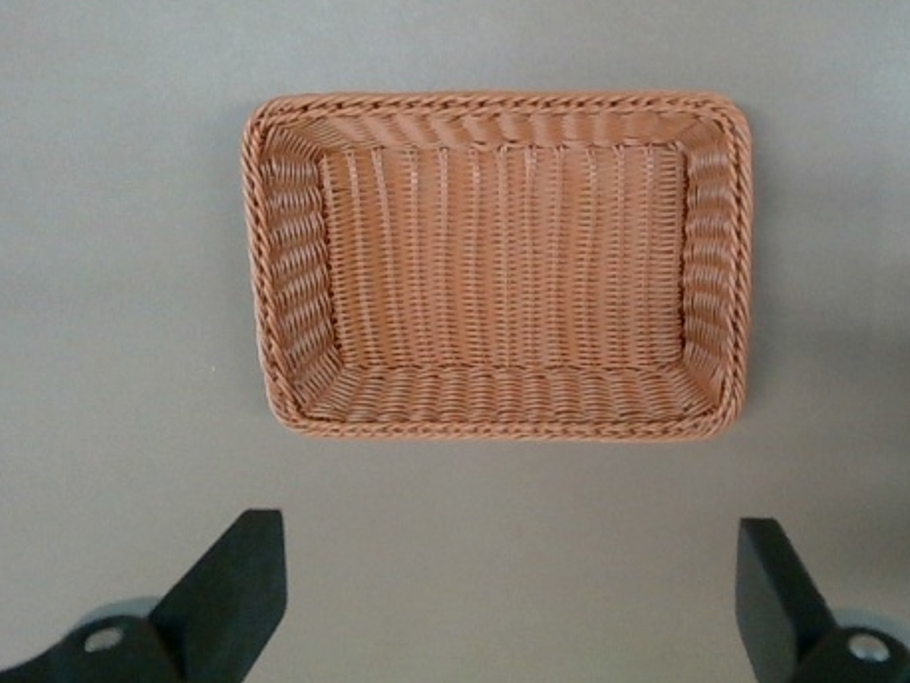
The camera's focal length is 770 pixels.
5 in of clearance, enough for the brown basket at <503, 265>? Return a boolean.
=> False
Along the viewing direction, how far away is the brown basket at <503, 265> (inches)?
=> 23.3 in.
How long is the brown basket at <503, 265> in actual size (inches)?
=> 13.5 in.
